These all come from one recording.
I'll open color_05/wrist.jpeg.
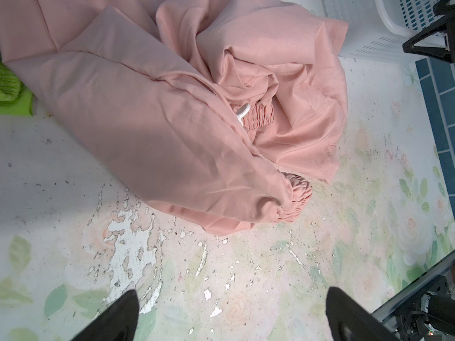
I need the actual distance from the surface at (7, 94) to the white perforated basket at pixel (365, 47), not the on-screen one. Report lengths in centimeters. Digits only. 51.8
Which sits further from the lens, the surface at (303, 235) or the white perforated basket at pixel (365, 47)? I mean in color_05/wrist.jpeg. white perforated basket at pixel (365, 47)
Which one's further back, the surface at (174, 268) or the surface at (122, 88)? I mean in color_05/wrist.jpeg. surface at (174, 268)
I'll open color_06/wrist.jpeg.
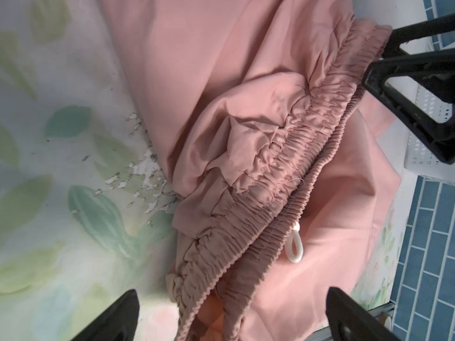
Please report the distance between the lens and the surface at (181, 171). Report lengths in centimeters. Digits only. 13.2
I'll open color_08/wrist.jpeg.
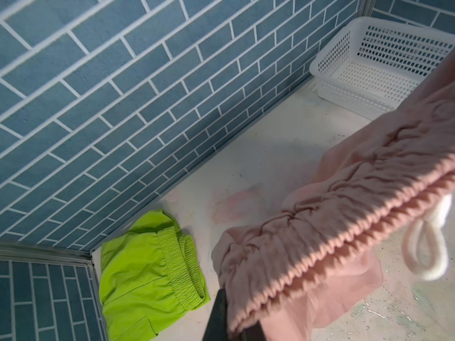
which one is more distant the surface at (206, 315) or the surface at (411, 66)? surface at (411, 66)
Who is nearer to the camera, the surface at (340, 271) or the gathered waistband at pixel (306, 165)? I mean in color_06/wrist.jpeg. gathered waistband at pixel (306, 165)
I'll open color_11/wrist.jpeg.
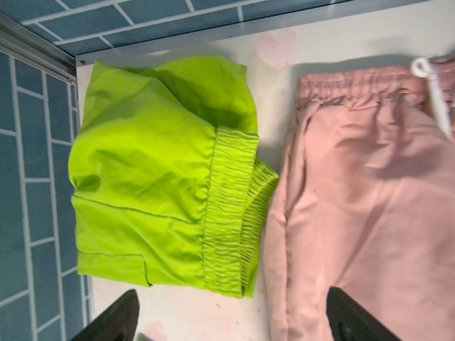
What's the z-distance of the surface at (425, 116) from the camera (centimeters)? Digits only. 20.9
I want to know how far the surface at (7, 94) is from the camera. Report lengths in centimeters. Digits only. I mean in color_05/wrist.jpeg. 18.8
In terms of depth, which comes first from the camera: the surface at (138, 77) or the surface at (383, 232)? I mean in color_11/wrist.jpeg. surface at (383, 232)
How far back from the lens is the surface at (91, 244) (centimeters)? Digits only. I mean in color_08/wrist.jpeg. 63.4
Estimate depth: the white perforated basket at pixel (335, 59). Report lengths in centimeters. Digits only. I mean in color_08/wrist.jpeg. 65.3
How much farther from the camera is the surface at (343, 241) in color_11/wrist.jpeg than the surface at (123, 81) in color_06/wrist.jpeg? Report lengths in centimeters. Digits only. 9.5
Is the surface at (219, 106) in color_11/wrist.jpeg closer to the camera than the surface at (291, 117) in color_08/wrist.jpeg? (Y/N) Y
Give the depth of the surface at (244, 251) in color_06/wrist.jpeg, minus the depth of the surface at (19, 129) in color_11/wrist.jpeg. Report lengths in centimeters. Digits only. -18.1
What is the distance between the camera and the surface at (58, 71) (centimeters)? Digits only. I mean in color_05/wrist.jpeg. 17.7
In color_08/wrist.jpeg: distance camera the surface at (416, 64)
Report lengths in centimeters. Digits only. 58.0
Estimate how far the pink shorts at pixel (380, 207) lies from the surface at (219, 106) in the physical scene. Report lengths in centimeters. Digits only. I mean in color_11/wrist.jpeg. 21.8
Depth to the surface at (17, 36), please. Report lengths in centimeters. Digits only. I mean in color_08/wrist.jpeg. 28.7
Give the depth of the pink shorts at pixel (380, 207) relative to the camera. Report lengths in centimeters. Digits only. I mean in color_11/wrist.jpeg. 21.3
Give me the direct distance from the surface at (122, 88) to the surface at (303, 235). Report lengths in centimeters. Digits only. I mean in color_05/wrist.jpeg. 30.0
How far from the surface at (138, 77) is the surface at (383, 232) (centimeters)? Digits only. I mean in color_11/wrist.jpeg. 33.7
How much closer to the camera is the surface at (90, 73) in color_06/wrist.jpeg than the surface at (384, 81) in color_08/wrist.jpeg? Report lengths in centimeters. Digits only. 50.2
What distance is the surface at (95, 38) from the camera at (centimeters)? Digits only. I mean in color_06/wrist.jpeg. 12.7
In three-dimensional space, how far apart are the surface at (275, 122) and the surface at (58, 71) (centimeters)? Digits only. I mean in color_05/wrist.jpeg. 24.2
